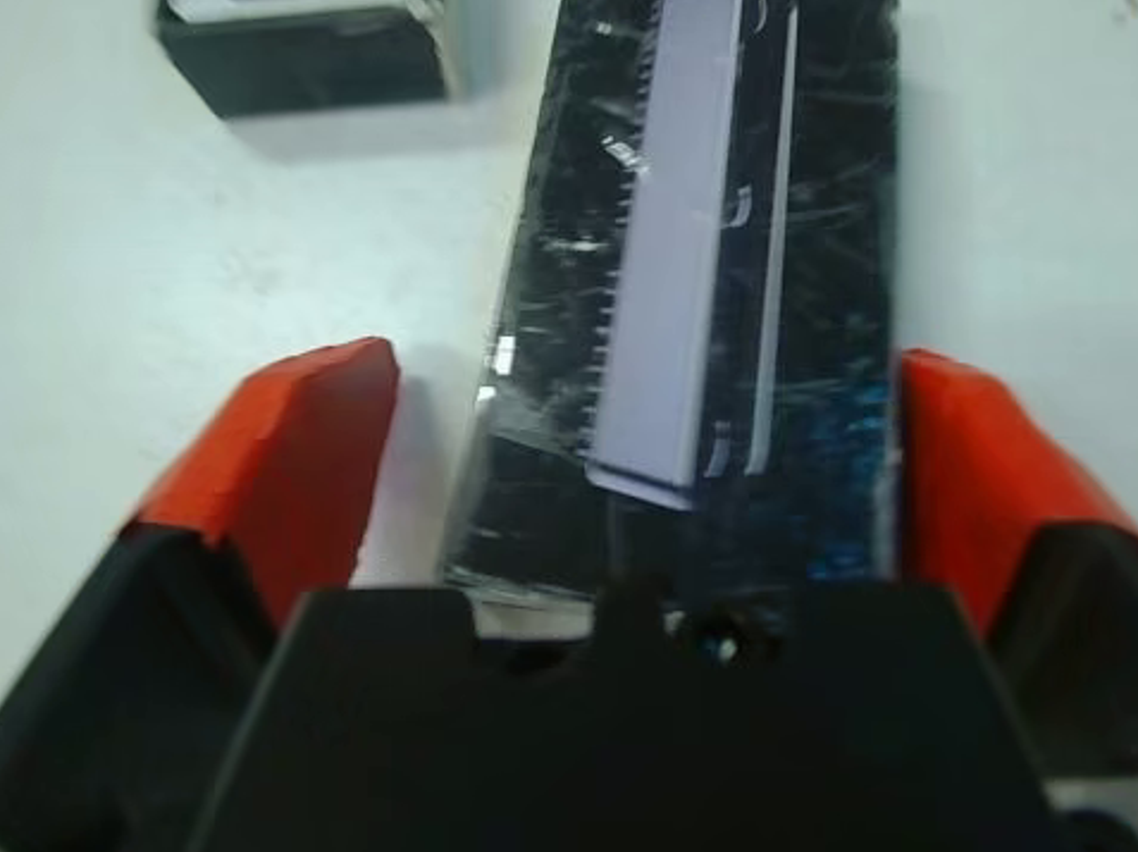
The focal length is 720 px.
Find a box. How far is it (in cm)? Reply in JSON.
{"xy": [685, 430], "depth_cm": 8.9}
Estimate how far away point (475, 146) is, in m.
0.136
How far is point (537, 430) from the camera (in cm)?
9.0
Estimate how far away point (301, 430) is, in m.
0.091
